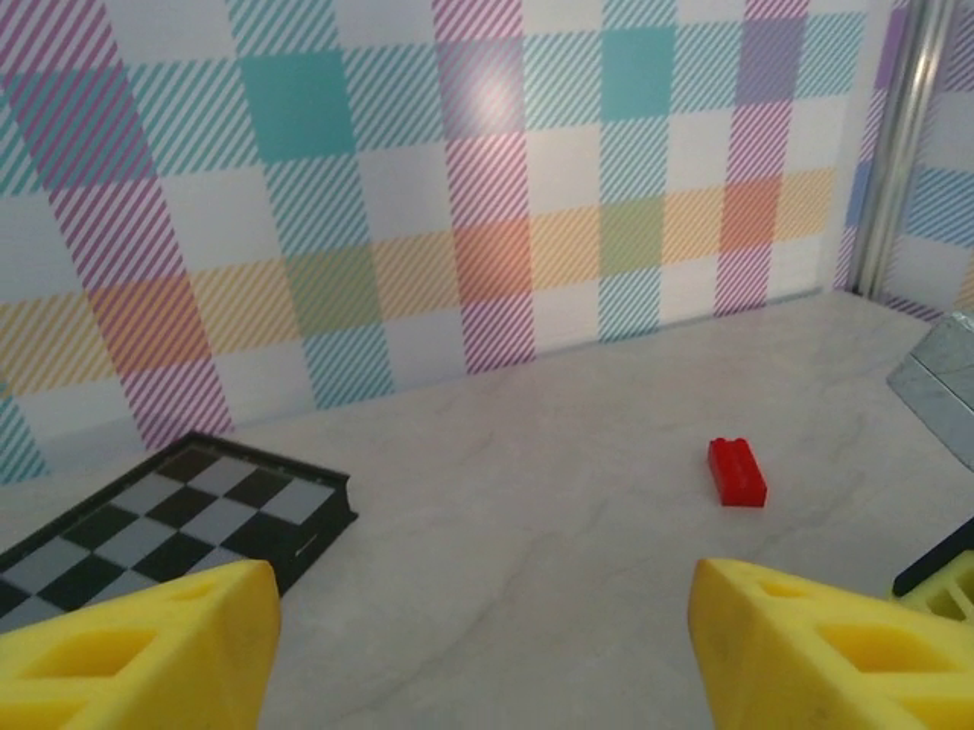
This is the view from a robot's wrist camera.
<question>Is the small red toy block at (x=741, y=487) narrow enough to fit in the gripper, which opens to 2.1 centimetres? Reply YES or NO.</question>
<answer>NO</answer>
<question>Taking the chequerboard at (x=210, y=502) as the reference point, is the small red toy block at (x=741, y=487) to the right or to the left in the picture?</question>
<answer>right</answer>
